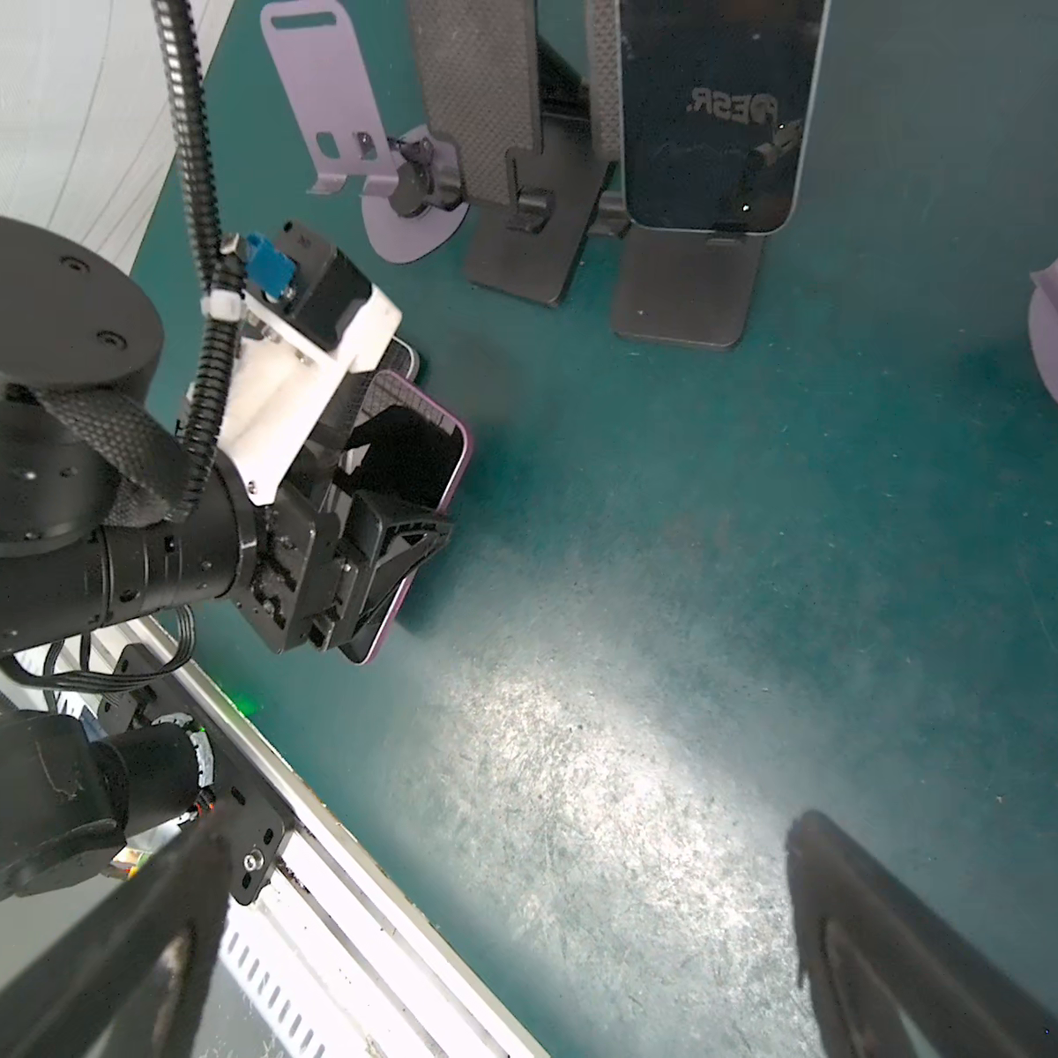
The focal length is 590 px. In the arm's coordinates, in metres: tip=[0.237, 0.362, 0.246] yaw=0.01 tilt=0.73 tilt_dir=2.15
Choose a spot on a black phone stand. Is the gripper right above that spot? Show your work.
Black phone stand: at (687, 294)
Going straight down, the gripper lands at: (698, 672)
Error right in the picture ≈ 0.003 m
Error up in the picture ≈ 0.181 m
Picture right, in the arm's axes = (cos(yaw), sin(yaw)) = (cos(0.01), sin(0.01)) = (1.000, 0.010)
Picture up, in the arm's axes = (-sin(yaw), cos(yaw)) = (-0.010, 1.000)
Move = error right × picture right + error up × picture up = 0.003 × (1.000, 0.010) + 0.181 × (-0.010, 1.000) = (0.001, 0.181) m
Target = tip + move = (0.237, 0.362) + (0.001, 0.181) = (0.238, 0.543) m
Length of the move = √(0.001² + 0.181²) = 0.181 m
Lined up (within 0.02 m)? 0.181 ≥ 0.02, so no
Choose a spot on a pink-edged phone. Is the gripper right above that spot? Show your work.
Pink-edged phone: at (411, 459)
Going straight down, the gripper lands at: (698, 672)
Error right in the picture ≈ -0.133 m
Error up in the picture ≈ 0.102 m
Picture right, in the arm's axes = (cos(yaw), sin(yaw)) = (cos(0.01), sin(0.01)) = (1.000, 0.010)
Picture up, in the arm's axes = (-sin(yaw), cos(yaw)) = (-0.010, 1.000)
Move = error right × picture right + error up × picture up = -0.133 × (1.000, 0.010) + 0.102 × (-0.010, 1.000) = (-0.134, 0.101) m
Target = tip + move = (0.237, 0.362) + (-0.134, 0.101) = (0.103, 0.463) m
Length of the move = √((-0.134)² + 0.101²) = 0.168 m
Lined up (within 0.02 m)? 0.168 ≥ 0.02, so no
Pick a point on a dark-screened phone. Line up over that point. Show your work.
Dark-screened phone: at (713, 111)
Going straight down, the gripper lands at: (698, 672)
Error right in the picture ≈ 0.026 m
Error up in the picture ≈ 0.206 m
Picture right, in the arm's axes = (cos(yaw), sin(yaw)) = (cos(0.01), sin(0.01)) = (1.000, 0.010)
Picture up, in the arm's axes = (-sin(yaw), cos(yaw)) = (-0.010, 1.000)
Move = error right × picture right + error up × picture up = 0.026 × (1.000, 0.010) + 0.206 × (-0.010, 1.000) = (0.024, 0.206) m
Target = tip + move = (0.237, 0.362) + (0.024, 0.206) = (0.261, 0.568) m
Length of the move = √(0.024² + 0.206²) = 0.207 m
Lined up already (within 0.02 m)? 0.207 ≥ 0.02, so no
